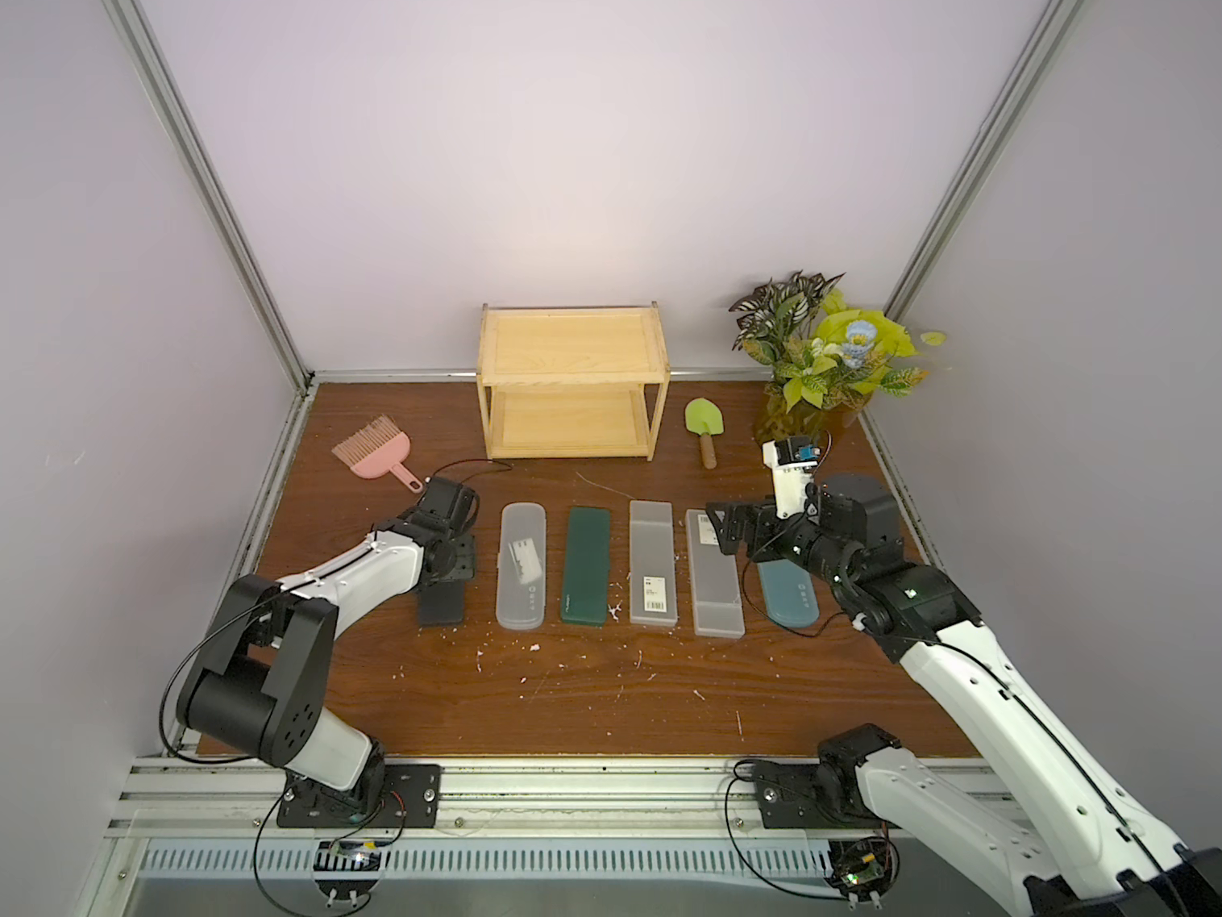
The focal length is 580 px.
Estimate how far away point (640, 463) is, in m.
1.095
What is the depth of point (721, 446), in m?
1.095
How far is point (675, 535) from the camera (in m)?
0.974
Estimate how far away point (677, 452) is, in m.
1.095
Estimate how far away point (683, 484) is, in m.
1.058
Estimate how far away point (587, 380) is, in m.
0.938
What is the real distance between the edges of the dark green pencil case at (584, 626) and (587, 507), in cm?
19.9
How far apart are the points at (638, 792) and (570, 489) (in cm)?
47.2
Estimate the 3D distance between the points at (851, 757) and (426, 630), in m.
0.576
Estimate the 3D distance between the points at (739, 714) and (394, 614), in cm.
52.1
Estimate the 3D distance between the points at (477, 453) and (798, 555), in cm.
60.5
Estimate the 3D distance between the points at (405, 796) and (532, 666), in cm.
22.8
